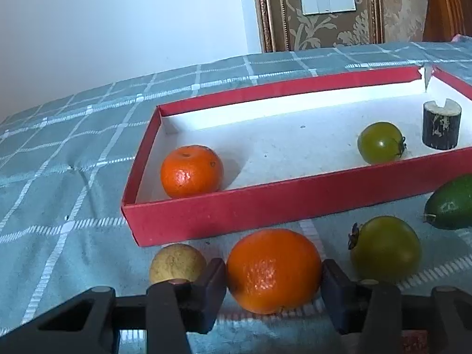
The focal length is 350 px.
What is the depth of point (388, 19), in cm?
103.3
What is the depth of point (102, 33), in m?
0.757
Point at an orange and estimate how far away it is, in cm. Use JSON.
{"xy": [272, 266], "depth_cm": 13.8}
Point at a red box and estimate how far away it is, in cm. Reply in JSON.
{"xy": [293, 186], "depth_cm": 20.3}
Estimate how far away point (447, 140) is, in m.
0.267
